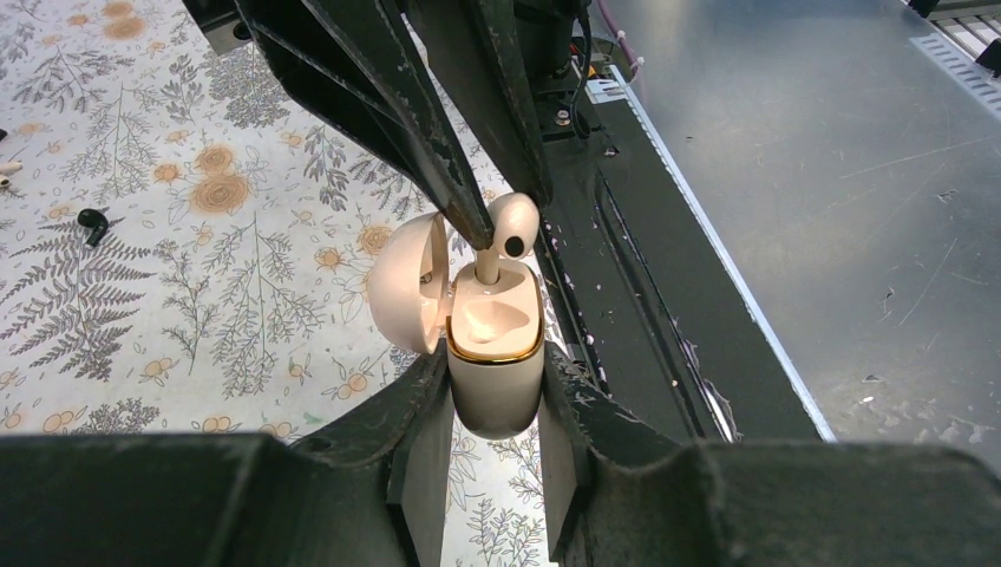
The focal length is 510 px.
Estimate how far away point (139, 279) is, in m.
0.365
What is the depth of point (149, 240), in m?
0.383
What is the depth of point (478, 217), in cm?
12.5
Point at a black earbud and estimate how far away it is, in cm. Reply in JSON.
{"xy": [92, 219], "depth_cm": 38.0}
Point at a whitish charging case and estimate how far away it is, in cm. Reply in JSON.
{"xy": [488, 315], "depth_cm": 12.1}
